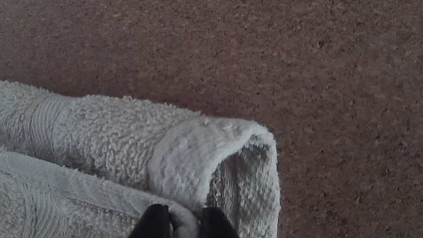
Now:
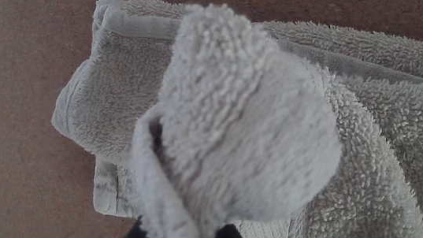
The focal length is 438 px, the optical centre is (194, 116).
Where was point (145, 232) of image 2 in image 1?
on the gripper
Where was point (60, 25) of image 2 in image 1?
out of view
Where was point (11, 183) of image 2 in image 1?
out of view
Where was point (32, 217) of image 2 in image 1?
out of view
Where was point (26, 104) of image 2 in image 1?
out of view
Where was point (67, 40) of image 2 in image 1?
out of view
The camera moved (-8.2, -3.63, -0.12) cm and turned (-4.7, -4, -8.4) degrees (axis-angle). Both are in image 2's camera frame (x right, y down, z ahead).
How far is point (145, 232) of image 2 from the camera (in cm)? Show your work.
Match in image 1: it moves with the camera, so can't triangulate
Estimated depth ≈ 7.5 cm
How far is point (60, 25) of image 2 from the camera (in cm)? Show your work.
Match in image 1: out of view, so can't triangulate
Estimated depth ≈ 26.2 cm
